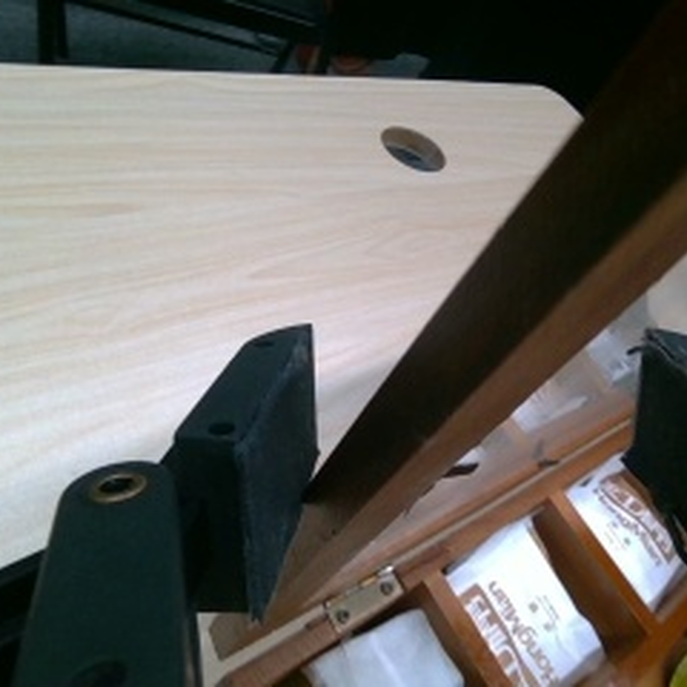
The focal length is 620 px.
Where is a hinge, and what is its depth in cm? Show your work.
Pixel: (370, 596)
Opposite edges: (330, 621), (396, 581)
Span in the image = sqrt((396 - 330)^2 + (621 - 581)^2) = 77 px
Physical span: about 2.2 cm
Distance from the camera = focal length * physical span / span in the image = 620 * 2.2 / 77 = 17.7 cm
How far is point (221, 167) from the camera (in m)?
0.34
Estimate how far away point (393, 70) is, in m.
1.70
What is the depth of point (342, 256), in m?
0.34
